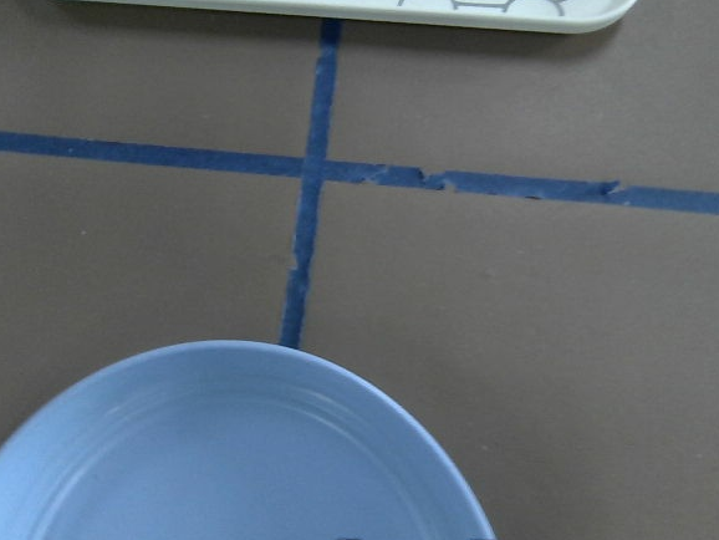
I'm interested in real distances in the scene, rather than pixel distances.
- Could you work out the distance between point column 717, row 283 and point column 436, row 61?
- Approximately 157 millimeters
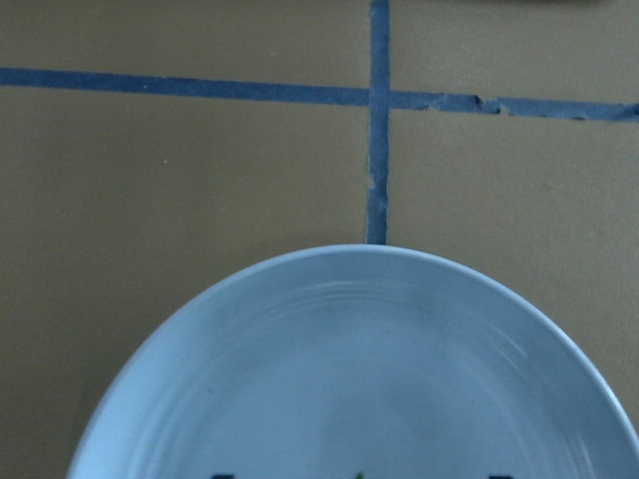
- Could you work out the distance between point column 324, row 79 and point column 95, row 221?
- Approximately 127 millimeters
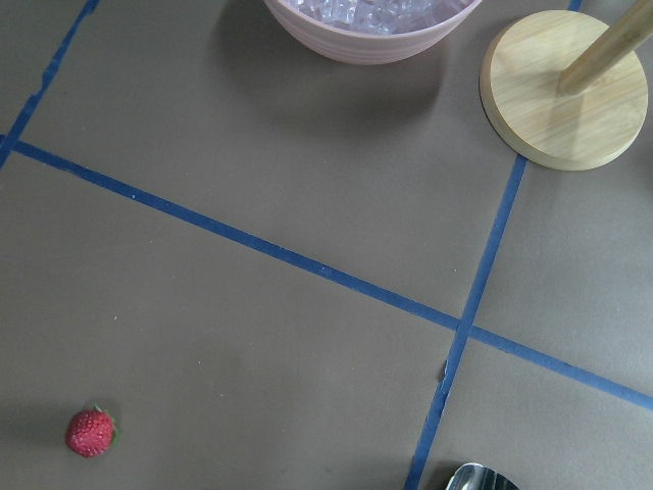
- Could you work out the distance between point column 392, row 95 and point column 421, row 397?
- Approximately 253 millimeters
